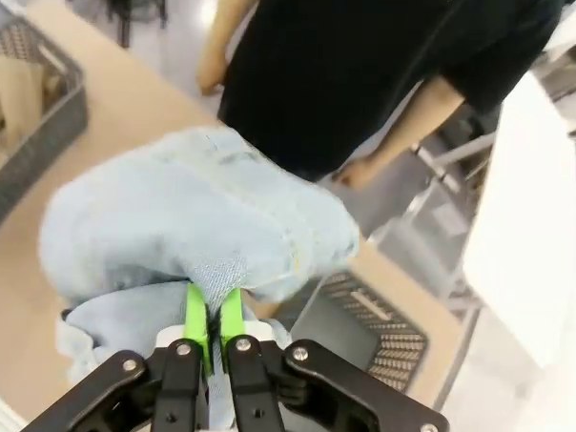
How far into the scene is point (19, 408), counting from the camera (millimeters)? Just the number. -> 345
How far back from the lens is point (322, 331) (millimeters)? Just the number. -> 559
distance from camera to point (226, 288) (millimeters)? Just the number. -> 128
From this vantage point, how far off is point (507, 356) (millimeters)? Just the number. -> 1454
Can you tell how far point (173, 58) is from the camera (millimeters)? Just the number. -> 1500
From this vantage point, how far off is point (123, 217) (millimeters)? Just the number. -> 134
